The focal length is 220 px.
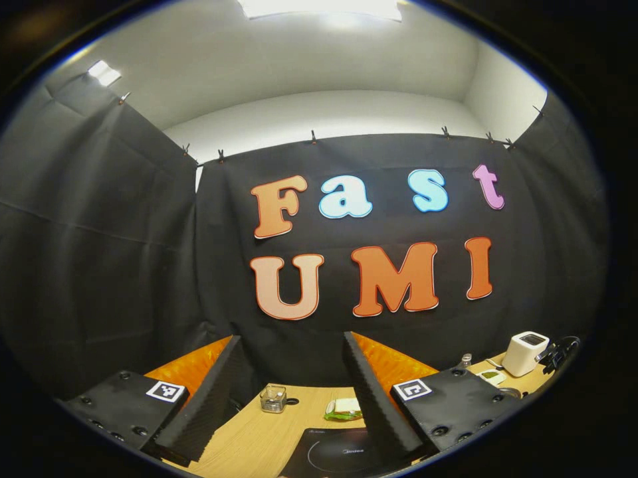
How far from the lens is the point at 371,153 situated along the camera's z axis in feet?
2.927

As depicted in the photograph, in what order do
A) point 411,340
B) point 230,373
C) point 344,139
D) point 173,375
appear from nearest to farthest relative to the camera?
point 173,375 → point 230,373 → point 411,340 → point 344,139

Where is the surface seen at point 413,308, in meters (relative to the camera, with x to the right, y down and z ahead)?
(0.363, 0.291, 0.709)

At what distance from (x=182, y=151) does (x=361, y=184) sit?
98.4 centimetres

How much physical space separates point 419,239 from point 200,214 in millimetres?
1016

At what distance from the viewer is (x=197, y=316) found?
0.776 metres

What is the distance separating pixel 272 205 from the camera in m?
0.909

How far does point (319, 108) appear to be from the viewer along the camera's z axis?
1.880 meters

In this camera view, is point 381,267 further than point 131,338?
Yes

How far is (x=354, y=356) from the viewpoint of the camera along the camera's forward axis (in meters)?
0.110

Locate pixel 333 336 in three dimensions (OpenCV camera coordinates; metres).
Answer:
(0.068, 0.429, 0.750)

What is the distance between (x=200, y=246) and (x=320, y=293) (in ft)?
2.042

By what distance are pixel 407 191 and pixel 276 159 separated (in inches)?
25.04

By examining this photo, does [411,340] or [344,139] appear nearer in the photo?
[411,340]

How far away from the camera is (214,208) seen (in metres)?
0.949

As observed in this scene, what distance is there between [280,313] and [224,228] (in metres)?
0.514

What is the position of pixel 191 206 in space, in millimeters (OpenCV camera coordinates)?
(-655, -199, 949)

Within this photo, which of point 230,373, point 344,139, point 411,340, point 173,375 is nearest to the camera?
point 173,375

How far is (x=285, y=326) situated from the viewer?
2.604 ft

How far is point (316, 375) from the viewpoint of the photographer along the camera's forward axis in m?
0.725

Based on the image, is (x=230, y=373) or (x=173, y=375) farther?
(x=230, y=373)

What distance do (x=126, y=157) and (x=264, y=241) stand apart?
2.424 feet

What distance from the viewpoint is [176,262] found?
0.747m
